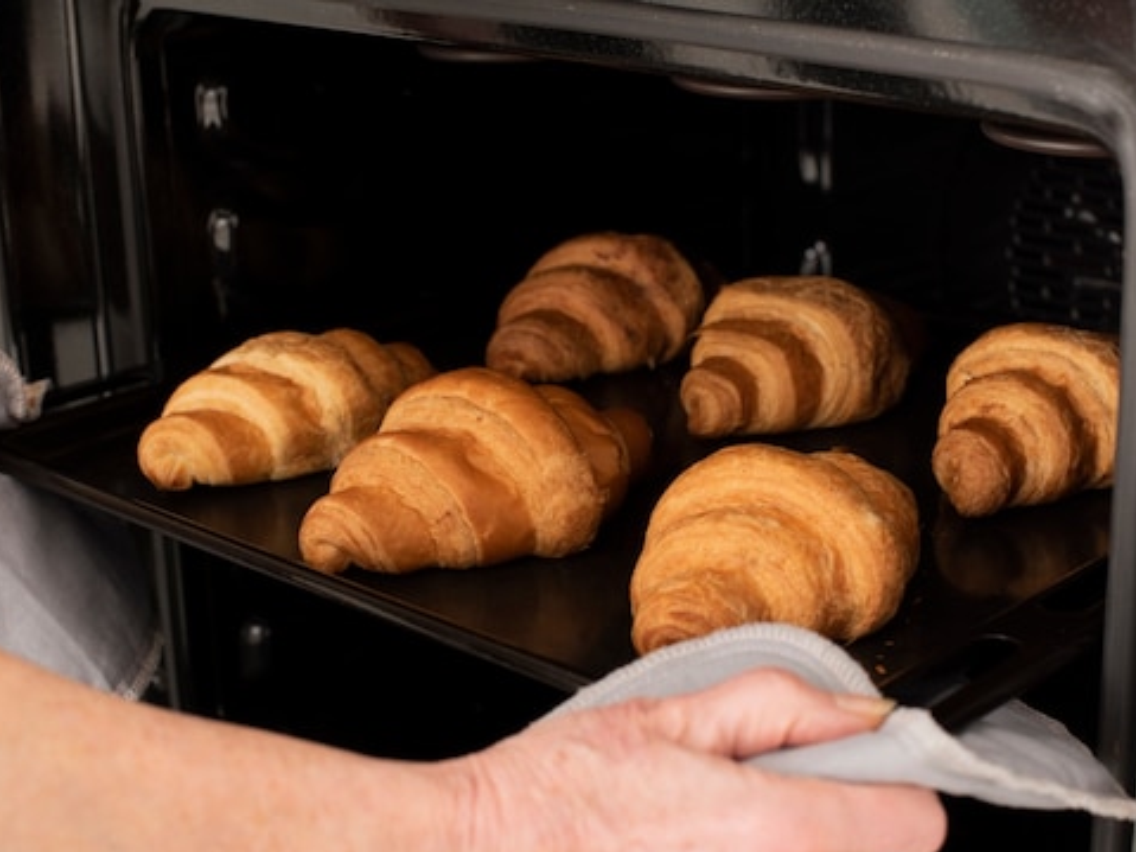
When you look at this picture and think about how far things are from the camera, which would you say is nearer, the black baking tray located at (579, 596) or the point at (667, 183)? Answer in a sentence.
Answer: That would be the black baking tray located at (579, 596).
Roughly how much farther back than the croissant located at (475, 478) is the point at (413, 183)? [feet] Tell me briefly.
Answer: 0.8 feet.
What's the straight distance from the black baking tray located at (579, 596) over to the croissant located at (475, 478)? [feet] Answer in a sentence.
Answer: It comes to 0.2 feet.
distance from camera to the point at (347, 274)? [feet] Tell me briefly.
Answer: 4.4 feet or so.
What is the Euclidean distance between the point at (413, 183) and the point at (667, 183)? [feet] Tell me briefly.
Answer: Straight line: 0.4 feet.
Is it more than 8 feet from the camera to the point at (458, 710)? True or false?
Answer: False
